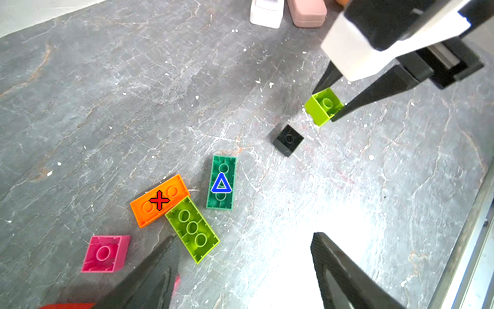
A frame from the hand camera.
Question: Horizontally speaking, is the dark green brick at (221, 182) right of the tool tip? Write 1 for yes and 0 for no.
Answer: 0

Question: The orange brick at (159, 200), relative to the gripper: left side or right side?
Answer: left

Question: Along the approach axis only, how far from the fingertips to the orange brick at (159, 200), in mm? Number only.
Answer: 105

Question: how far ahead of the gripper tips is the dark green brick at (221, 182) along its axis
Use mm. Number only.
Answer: 121

